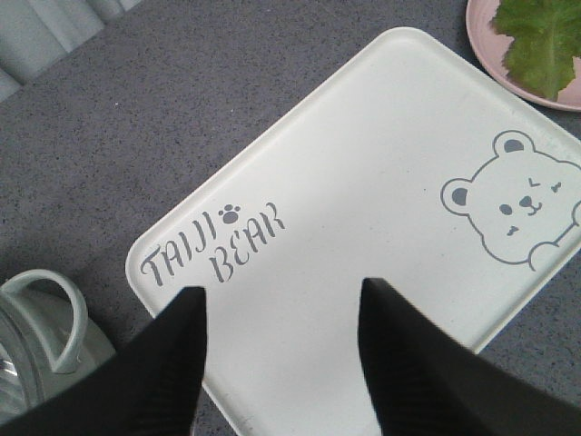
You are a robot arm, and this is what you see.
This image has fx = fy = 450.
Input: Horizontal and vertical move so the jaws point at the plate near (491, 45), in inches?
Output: right by 8 in and up by 2 in
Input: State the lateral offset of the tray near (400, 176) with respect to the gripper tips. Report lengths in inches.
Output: right by 5 in
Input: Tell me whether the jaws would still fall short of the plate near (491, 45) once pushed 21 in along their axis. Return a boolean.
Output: false
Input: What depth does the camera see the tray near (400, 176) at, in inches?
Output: around 16 in
